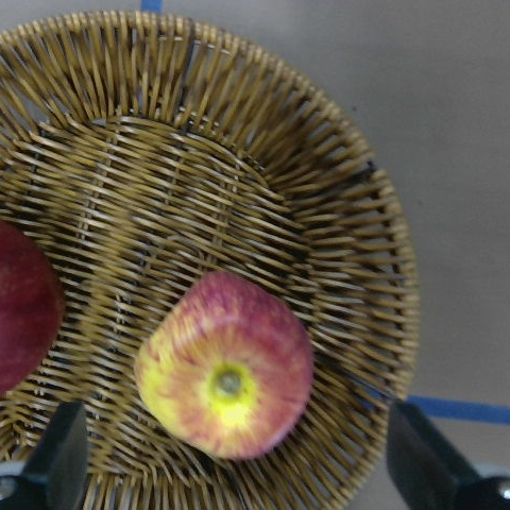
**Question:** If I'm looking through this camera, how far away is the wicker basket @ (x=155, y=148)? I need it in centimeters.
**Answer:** 25.1 centimeters

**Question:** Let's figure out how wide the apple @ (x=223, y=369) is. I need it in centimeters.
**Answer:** 6.5 centimeters

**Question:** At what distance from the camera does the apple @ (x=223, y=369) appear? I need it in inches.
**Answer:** 7.5 inches

